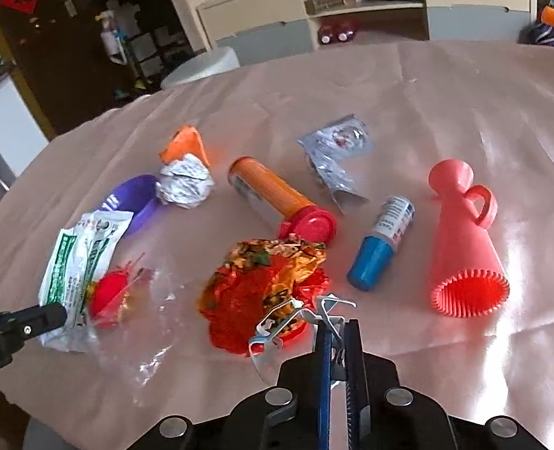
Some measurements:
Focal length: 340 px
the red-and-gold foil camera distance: 6 inches
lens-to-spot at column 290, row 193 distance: 8 inches
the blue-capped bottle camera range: 7 inches
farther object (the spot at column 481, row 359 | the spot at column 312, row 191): The spot at column 312, row 191
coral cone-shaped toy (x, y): column 465, row 245
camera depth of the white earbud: White earbud not found
